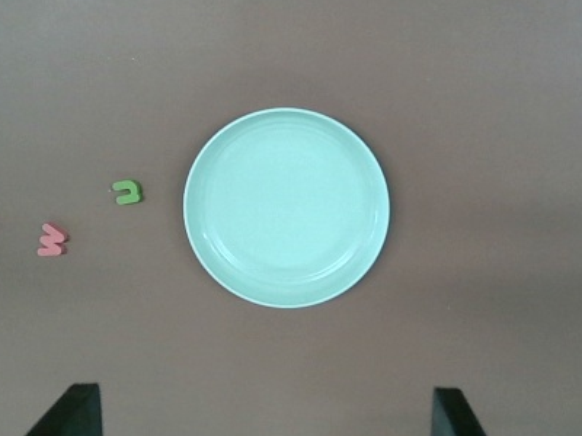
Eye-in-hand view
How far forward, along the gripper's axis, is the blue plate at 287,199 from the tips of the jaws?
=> Looks like 40.0 cm.
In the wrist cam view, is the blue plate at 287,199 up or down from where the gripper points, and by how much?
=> 0.9 cm up in the wrist view.
